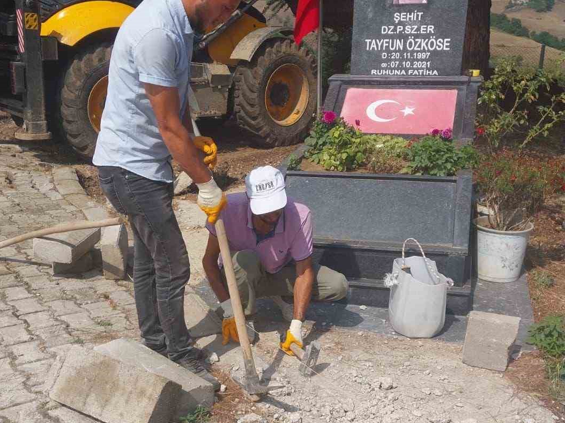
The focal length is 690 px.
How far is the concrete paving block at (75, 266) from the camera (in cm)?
537.5
